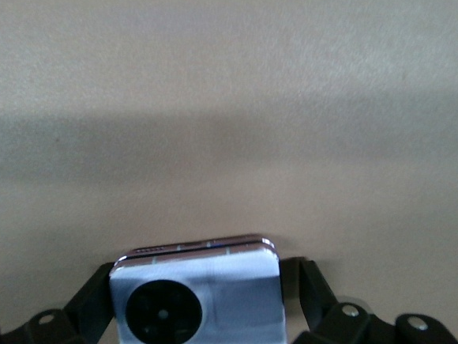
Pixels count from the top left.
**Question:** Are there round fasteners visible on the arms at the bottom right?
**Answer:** Yes, there are.

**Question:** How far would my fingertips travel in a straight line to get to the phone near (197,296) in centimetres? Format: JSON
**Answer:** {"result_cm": 3.8}

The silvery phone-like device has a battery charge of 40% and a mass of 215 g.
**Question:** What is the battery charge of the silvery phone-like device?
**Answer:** 40%

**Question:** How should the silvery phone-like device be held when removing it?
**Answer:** Gently by its edges, without touching the lens.

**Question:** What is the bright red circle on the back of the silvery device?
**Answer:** The circle is black, not red; it looks like a camera area.

